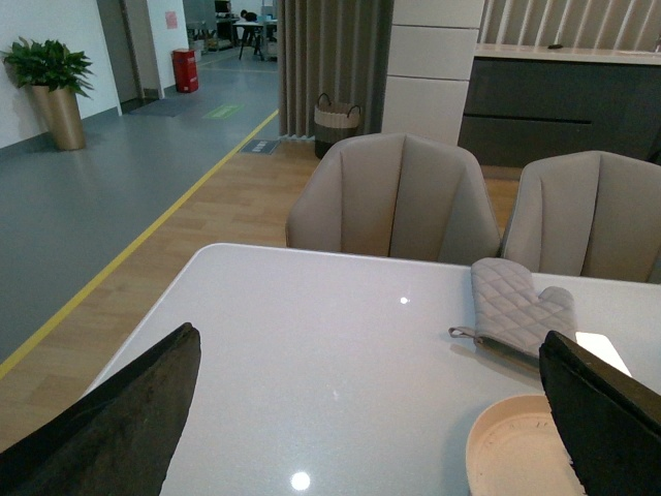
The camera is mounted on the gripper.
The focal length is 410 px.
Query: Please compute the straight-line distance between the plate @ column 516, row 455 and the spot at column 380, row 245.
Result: 21.6 inches
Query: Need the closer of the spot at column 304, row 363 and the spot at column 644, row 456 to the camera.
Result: the spot at column 644, row 456
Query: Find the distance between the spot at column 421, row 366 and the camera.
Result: 22.0 inches
